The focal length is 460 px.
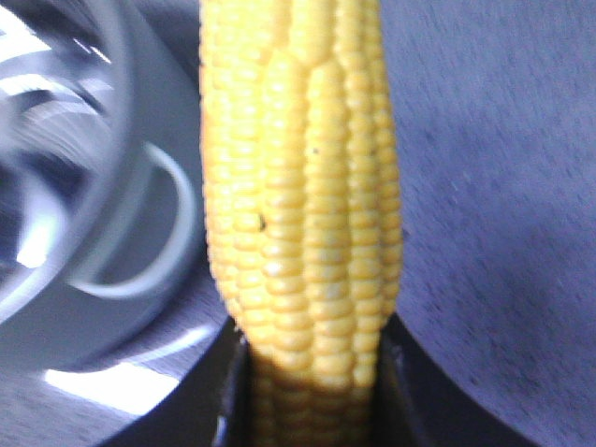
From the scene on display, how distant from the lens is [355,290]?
0.085m

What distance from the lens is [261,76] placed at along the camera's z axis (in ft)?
0.272

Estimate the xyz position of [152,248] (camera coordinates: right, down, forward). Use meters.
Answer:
(-0.076, 0.013, 0.239)

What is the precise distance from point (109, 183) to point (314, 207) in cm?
14.3

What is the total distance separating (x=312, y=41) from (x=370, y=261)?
0.042 metres

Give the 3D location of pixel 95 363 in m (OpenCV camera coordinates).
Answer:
(-0.136, 0.094, 0.315)

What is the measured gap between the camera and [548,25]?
0.341m

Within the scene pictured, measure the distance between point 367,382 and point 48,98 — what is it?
1.045 feet

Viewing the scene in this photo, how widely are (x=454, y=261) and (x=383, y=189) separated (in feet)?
0.778

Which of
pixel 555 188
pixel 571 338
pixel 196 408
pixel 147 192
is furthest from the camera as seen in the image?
pixel 555 188

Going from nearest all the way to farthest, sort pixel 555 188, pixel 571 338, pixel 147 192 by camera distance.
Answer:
pixel 147 192
pixel 571 338
pixel 555 188

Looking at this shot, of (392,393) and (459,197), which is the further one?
(459,197)

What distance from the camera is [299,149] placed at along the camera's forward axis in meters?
0.082

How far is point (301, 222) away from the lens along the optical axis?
8.3 cm

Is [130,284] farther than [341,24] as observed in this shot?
Yes

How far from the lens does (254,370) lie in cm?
8.7

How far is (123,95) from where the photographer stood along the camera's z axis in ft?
0.673

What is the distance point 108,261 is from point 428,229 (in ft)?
0.674

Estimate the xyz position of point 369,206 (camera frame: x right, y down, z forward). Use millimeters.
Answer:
(13, -3, 86)

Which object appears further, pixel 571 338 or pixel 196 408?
pixel 571 338

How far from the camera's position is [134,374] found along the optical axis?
0.311m

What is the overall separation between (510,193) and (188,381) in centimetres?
29.0

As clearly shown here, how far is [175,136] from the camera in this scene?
0.244 m
